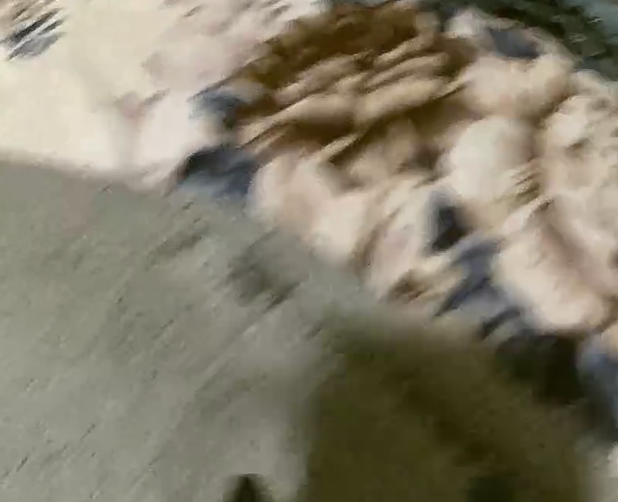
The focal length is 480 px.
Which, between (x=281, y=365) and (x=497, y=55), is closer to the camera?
(x=281, y=365)

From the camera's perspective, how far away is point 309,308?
0.21 meters

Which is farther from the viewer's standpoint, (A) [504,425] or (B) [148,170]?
(B) [148,170]

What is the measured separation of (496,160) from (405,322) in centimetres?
10.1

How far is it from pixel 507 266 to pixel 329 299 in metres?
0.09

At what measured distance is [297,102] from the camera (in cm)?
25.3

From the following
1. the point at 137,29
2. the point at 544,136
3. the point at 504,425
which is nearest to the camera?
the point at 504,425

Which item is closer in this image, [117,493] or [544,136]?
[117,493]

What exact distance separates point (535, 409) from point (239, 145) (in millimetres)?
195

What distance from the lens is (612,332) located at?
194 millimetres

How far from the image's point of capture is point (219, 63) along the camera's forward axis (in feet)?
0.89

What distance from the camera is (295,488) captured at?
0.593 ft

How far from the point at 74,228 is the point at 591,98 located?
31.3 centimetres

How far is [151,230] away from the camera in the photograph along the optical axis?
0.23 meters

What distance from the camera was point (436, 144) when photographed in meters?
0.24

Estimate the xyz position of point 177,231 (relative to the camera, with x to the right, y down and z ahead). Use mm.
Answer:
(-65, -11, 230)

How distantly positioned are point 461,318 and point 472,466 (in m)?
0.07

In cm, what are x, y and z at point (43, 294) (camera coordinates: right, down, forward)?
(-14.4, 1.6, 22.7)

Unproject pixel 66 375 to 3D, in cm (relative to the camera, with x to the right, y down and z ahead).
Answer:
(-12.4, 5.5, 20.9)

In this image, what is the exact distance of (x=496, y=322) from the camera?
200 millimetres

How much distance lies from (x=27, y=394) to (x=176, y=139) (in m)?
0.15

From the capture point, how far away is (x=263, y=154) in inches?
9.48

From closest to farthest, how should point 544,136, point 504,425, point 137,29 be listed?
point 504,425
point 544,136
point 137,29
